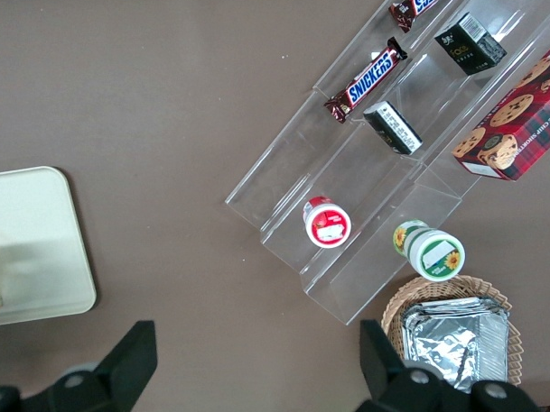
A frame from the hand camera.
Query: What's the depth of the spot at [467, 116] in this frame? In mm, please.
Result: It's about 440 mm away.
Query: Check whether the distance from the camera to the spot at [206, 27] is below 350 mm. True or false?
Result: false
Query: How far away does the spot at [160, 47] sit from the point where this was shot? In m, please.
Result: It's roughly 0.550 m from the lens.
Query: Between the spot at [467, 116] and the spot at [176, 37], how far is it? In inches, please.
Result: Around 16.9 in.
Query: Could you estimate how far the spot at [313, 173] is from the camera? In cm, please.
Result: Roughly 58.7 cm.
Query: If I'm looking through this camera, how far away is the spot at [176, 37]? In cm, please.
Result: Close to 54.7 cm.
